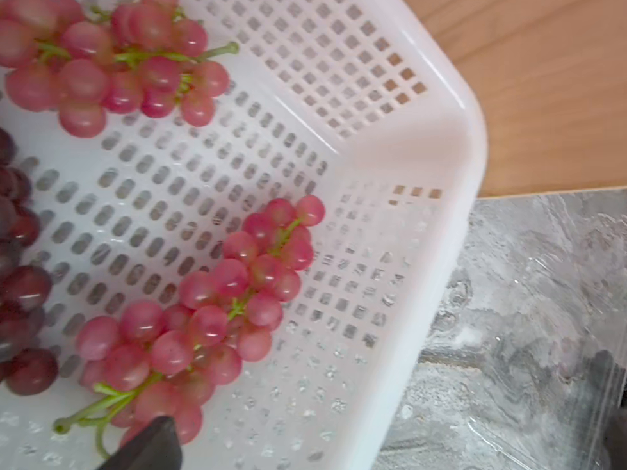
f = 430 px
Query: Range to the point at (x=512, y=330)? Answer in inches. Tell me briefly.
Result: The point at (x=512, y=330) has a depth from the camera of 15.4 in.
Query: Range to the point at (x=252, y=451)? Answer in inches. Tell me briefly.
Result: The point at (x=252, y=451) has a depth from the camera of 9.1 in.
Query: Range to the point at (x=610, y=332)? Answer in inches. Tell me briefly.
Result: The point at (x=610, y=332) has a depth from the camera of 18.4 in.
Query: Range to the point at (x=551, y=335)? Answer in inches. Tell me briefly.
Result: The point at (x=551, y=335) has a depth from the camera of 16.4 in.
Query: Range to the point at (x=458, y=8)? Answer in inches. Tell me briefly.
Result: The point at (x=458, y=8) has a depth from the camera of 10.1 in.
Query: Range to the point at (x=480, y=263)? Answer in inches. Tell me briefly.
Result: The point at (x=480, y=263) has a depth from the camera of 14.7 in.
